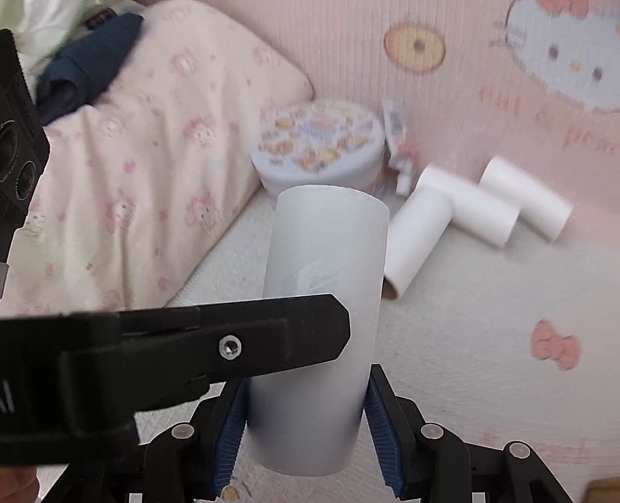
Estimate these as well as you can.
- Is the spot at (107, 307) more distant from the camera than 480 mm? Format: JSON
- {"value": false}
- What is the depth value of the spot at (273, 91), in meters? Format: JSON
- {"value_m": 0.352}
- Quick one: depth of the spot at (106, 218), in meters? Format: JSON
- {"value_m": 0.260}
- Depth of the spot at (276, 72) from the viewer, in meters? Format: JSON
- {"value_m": 0.355}
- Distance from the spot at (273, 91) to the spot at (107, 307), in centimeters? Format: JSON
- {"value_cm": 31.5}
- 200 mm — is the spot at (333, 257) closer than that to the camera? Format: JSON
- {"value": true}
